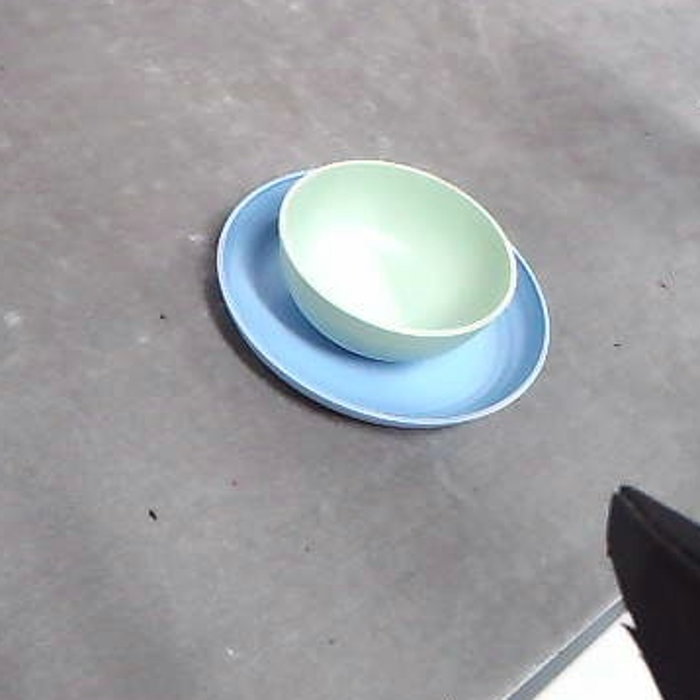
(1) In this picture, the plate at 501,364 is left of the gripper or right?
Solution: right
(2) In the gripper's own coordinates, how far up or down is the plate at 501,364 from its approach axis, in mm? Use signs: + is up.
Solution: -139
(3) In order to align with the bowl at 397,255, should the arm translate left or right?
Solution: right
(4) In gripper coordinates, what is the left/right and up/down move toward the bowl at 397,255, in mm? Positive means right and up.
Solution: (69, -93)
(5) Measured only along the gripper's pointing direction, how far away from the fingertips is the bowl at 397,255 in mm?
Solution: 420
